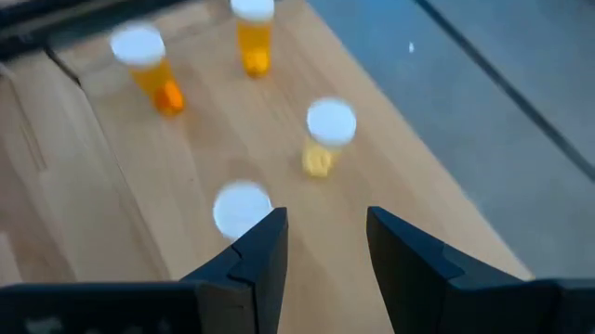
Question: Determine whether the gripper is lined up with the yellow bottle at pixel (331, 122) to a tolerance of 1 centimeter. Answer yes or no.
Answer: no

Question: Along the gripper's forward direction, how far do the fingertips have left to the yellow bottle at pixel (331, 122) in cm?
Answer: Approximately 5.9 centimeters.

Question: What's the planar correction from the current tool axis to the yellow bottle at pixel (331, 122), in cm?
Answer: Right 0.4 centimeters, up 2.3 centimeters.

